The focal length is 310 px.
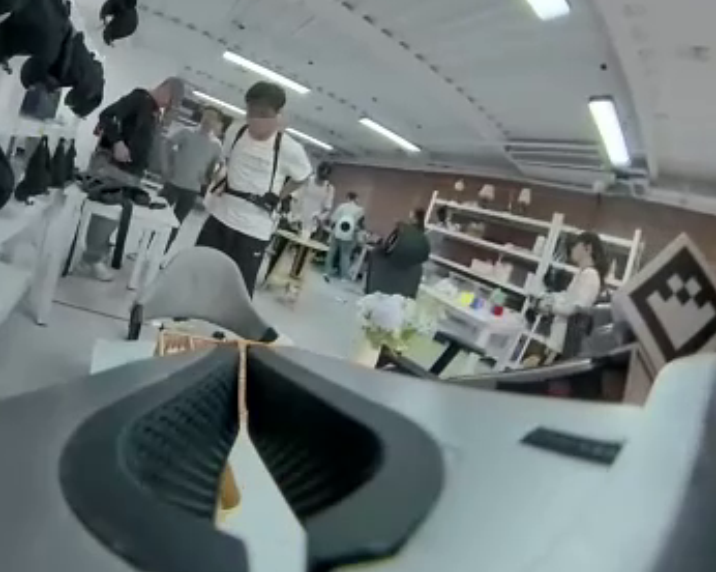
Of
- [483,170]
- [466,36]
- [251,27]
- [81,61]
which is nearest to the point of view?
[81,61]

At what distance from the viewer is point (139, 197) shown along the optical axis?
1329 millimetres

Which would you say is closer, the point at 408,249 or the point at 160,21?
the point at 408,249

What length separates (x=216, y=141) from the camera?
255.0 cm

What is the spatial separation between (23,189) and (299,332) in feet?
7.990

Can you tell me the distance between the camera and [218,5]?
2271 mm

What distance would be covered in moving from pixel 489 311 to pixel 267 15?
357.0cm

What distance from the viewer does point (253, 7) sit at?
2.275m

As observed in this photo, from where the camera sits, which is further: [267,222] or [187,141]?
[187,141]

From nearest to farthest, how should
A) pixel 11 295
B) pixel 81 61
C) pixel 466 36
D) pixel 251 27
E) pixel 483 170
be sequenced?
1. pixel 81 61
2. pixel 11 295
3. pixel 466 36
4. pixel 251 27
5. pixel 483 170

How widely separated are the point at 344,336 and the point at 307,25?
3.284 m

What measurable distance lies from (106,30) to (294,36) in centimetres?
261.0

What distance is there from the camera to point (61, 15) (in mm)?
293

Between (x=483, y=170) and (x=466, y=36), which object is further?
(x=483, y=170)

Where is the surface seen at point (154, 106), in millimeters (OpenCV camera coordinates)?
(-1385, -1229, 1608)

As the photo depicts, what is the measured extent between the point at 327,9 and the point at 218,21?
66.93 inches

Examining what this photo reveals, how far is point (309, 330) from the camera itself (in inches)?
119.95

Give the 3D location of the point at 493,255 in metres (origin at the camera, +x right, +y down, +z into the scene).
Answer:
(1.972, -0.363, 4.738)

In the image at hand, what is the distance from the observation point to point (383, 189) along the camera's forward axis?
5.549 meters

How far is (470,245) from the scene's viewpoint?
4.995m

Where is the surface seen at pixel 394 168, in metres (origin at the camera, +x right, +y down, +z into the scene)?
(0.724, -2.032, 5.510)

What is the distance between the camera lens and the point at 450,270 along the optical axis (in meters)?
5.064

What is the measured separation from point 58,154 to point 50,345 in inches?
38.93
